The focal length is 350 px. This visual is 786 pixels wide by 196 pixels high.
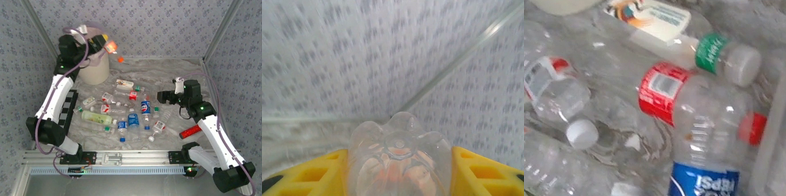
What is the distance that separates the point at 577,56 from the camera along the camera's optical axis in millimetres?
514

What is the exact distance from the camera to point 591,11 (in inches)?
21.90

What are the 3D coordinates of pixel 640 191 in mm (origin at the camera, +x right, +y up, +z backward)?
(-13, -92, -346)

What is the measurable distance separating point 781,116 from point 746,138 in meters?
0.05

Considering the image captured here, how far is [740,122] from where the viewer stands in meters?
0.30

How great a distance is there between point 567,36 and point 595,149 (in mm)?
206

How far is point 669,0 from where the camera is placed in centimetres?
48.5

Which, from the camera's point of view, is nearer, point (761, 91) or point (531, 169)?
point (761, 91)

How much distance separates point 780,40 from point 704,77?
0.10 m

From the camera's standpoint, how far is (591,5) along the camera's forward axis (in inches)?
21.83

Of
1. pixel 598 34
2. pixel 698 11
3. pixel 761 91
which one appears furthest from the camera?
pixel 598 34

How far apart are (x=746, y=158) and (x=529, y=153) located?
22.8cm

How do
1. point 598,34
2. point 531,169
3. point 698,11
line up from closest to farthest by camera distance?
point 531,169 < point 698,11 < point 598,34

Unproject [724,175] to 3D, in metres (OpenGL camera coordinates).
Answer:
(0.053, -0.060, -0.262)

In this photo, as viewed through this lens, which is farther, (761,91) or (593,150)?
(593,150)

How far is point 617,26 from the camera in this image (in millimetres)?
448

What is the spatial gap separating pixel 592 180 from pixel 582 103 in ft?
0.31

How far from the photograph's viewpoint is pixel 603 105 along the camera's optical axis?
0.46 m

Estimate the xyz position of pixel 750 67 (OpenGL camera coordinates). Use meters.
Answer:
(0.096, 0.030, -0.338)

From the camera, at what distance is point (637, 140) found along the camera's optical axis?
40.8 cm

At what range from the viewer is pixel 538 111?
0.43m

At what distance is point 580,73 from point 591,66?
0.062 feet
